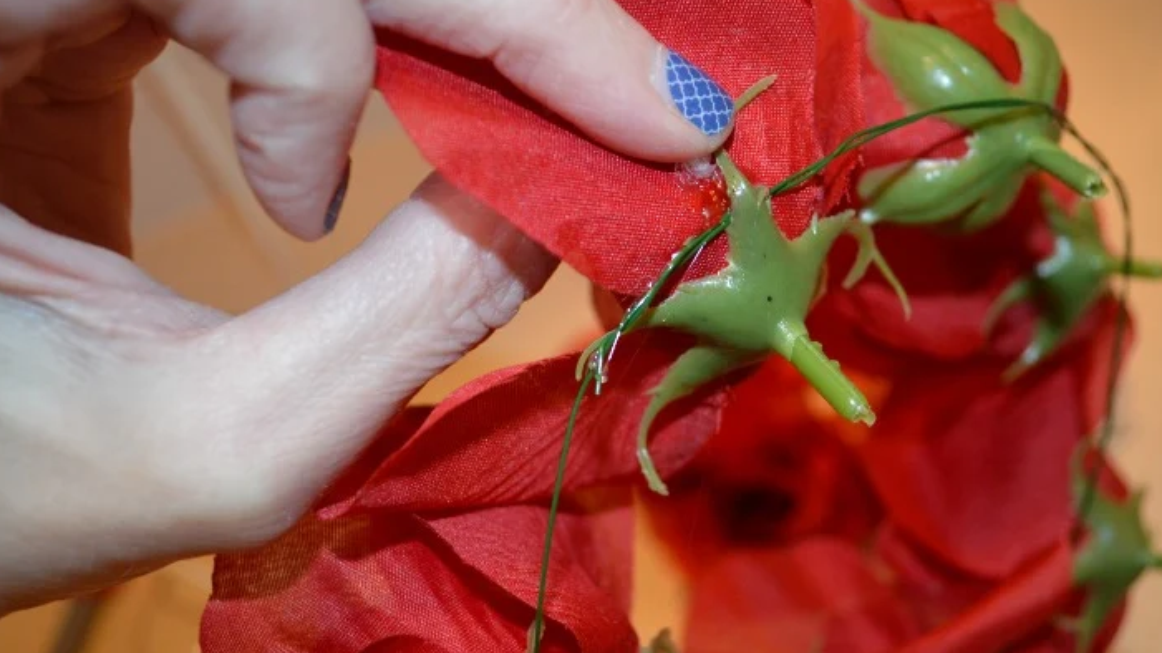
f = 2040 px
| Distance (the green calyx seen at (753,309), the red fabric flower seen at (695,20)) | 0.038 meters. |
